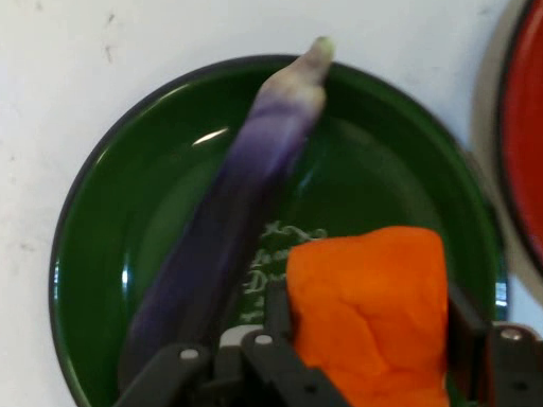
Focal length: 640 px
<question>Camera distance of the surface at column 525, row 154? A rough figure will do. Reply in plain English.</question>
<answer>Seen from the camera, the surface at column 525, row 154 lies at a depth of 11 in.</answer>
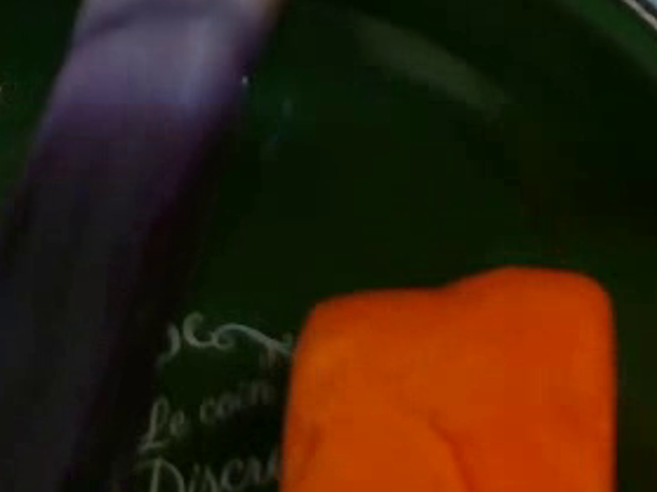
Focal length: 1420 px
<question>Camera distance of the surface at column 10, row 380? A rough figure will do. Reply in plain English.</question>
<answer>Seen from the camera, the surface at column 10, row 380 lies at a depth of 9 in.</answer>
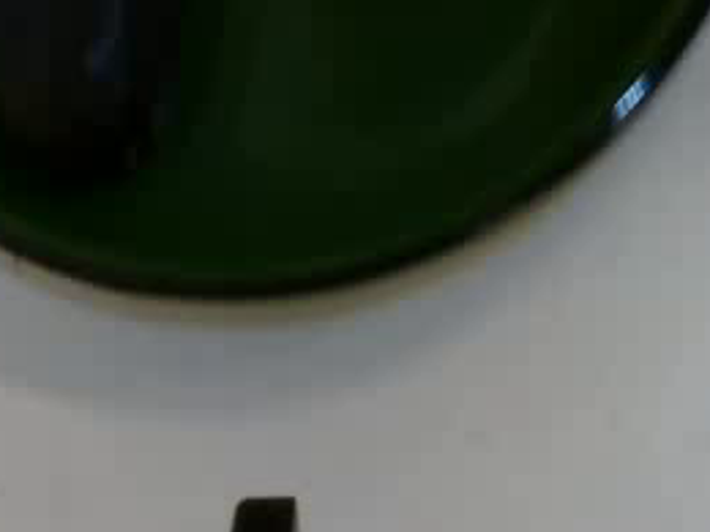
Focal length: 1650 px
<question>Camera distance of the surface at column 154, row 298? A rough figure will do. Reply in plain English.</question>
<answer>Seen from the camera, the surface at column 154, row 298 lies at a depth of 15 in.</answer>
